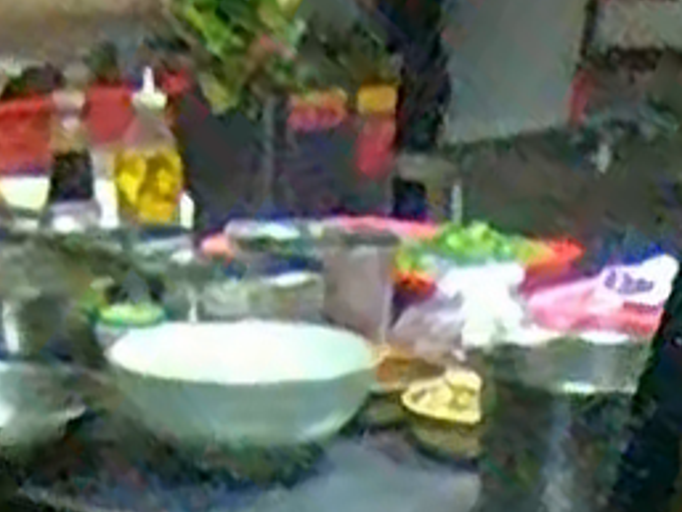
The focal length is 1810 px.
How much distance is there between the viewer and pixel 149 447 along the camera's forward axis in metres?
1.309

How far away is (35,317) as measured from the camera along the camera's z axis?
4.810 feet

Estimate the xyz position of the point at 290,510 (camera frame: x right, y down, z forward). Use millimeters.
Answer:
(-35, 177, 1258)

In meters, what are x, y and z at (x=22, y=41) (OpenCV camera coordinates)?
(-0.291, -0.197, 1.638)

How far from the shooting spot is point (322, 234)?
5.497 ft

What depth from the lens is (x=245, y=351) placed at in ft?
4.630

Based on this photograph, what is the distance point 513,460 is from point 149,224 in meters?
0.650

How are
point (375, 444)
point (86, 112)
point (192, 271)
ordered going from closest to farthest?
point (375, 444), point (192, 271), point (86, 112)

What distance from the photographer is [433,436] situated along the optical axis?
1.321m

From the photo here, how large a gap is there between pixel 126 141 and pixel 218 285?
1.152ft

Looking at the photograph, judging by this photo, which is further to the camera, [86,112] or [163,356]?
[86,112]

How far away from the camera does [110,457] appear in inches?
51.21

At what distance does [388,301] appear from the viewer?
1620 mm

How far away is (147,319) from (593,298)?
0.390 m

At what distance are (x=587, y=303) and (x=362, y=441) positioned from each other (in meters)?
0.319

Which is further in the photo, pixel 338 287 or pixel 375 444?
pixel 338 287

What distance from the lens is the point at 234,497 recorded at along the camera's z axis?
1282mm

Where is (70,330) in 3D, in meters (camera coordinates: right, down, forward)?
(-0.216, 0.060, 1.436)

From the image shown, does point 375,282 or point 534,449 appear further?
point 375,282

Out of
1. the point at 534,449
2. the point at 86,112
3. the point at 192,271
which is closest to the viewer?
the point at 534,449

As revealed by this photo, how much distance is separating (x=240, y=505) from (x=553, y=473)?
24.1 cm

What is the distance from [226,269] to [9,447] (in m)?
0.299

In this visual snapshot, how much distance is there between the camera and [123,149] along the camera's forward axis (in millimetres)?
1795
